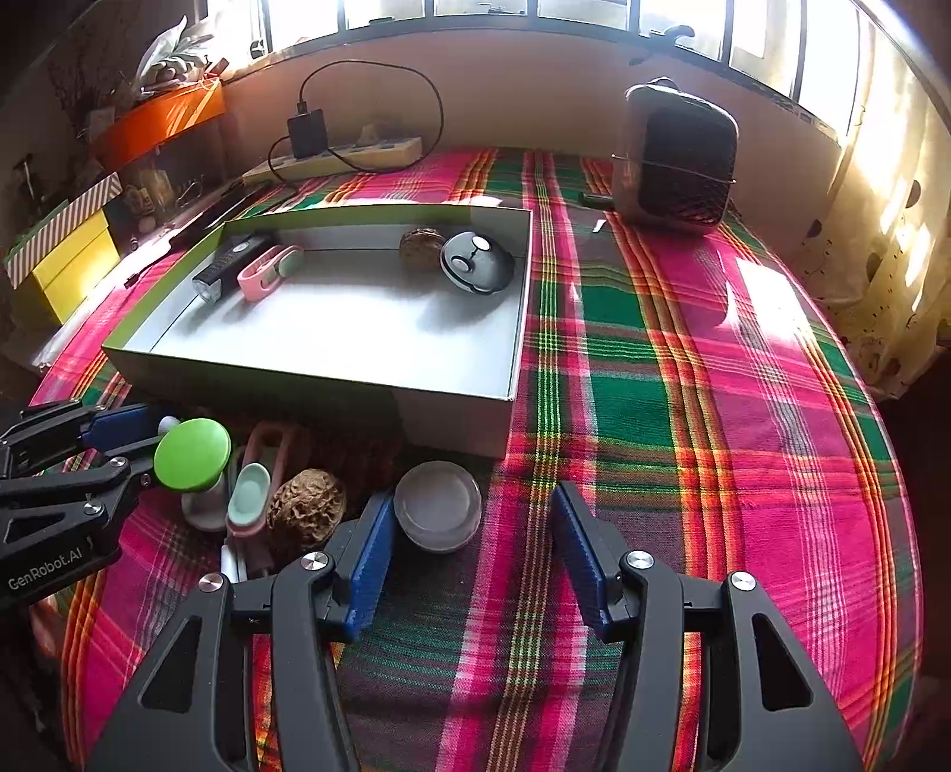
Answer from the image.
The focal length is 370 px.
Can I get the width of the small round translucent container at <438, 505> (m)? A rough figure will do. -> 0.03 meters.
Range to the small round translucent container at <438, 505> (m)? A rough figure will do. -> 0.11 meters.
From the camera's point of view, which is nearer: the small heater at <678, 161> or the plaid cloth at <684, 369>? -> The plaid cloth.
